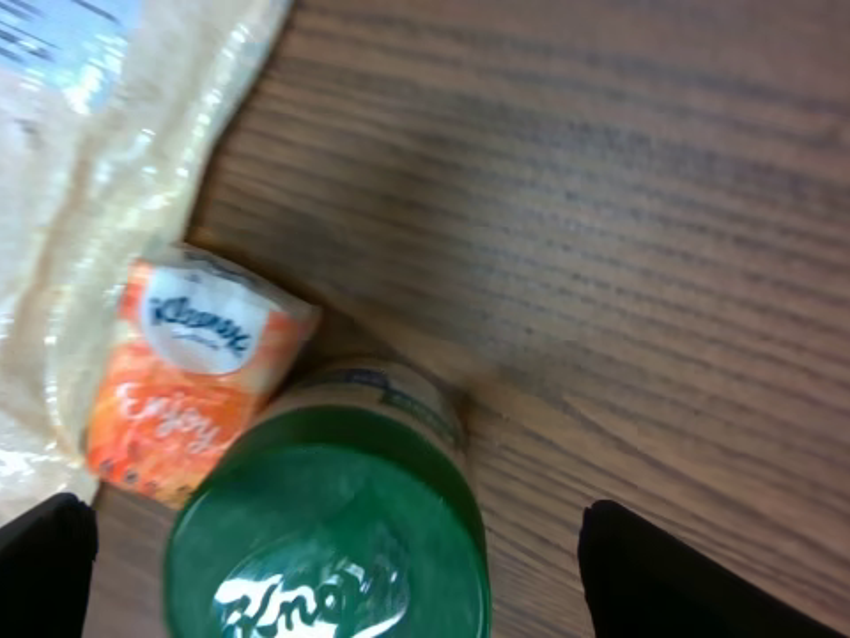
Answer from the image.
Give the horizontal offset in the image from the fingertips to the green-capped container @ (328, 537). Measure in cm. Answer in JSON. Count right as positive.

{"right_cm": -0.4}

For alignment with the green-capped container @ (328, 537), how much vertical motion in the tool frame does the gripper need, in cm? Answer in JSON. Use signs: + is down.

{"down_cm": 1.1}

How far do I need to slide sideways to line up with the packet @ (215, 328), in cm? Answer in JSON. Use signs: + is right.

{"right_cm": -3.8}

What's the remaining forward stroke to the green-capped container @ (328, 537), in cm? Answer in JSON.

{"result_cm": 0.9}

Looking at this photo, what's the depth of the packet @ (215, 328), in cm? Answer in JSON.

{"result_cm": 16.3}

